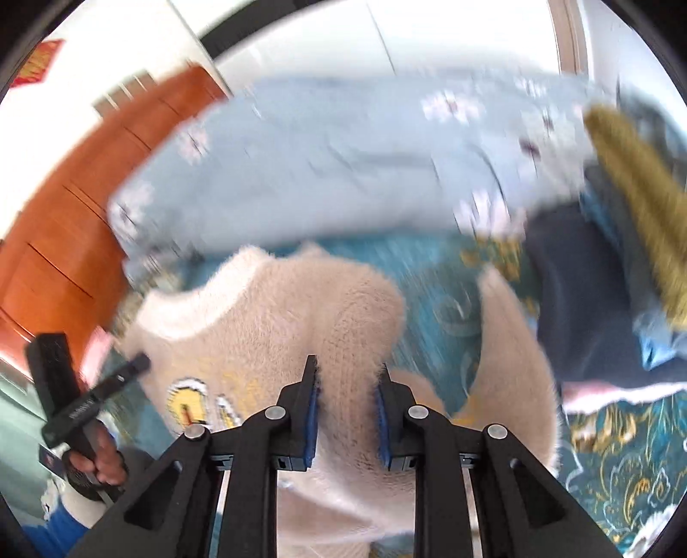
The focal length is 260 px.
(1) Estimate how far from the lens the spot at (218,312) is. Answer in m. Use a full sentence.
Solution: The depth of the spot at (218,312) is 0.179 m.
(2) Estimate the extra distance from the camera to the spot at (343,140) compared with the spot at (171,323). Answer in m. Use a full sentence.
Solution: The spot at (343,140) sits deeper in the scene than the spot at (171,323), by 0.483 m.
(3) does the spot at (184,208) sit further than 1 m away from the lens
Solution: No.
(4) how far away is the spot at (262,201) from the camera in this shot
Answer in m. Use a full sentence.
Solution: In this image, the depth of the spot at (262,201) is roughly 0.600 m.
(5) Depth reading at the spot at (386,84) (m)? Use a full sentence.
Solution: The z-distance from the camera to the spot at (386,84) is 0.904 m.
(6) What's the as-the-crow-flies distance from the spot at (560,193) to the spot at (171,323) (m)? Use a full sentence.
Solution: The vector from the spot at (560,193) to the spot at (171,323) has a length of 0.541 m.
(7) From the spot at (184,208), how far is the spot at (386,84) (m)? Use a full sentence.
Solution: From the spot at (184,208) to the spot at (386,84) it is 0.997 m.
